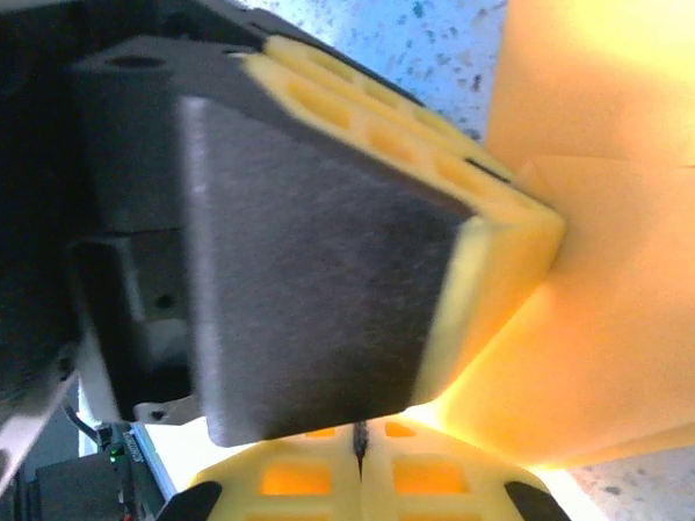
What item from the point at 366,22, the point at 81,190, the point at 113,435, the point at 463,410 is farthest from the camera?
the point at 113,435

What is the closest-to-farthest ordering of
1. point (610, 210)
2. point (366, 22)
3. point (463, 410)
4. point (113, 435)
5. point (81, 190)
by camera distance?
point (81, 190)
point (610, 210)
point (463, 410)
point (366, 22)
point (113, 435)

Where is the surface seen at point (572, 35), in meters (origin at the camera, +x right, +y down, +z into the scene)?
(0.043, -0.043, 0.085)

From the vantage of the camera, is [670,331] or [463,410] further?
[463,410]

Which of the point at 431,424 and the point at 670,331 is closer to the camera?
the point at 670,331

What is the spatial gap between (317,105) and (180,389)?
0.054 metres

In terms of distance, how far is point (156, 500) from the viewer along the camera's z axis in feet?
1.069

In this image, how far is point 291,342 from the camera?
0.063 metres

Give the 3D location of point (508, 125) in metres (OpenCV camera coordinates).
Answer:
(0.035, -0.029, 0.097)

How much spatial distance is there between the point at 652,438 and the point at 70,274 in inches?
3.75

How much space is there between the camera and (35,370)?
6.3cm

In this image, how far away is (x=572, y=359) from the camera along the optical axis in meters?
0.087

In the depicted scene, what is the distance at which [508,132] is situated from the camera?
9.7cm

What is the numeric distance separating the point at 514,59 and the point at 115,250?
0.279ft

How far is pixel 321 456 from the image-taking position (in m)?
0.070

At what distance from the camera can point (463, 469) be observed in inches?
2.60

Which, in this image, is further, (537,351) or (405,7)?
(405,7)

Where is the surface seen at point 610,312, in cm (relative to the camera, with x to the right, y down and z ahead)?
(4.8, 0.9, 8.1)

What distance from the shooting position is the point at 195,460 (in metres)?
0.258

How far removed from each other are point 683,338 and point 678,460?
20 mm

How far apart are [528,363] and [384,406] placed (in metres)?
0.039

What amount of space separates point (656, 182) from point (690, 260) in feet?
0.046

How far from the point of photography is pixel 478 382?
0.104 m
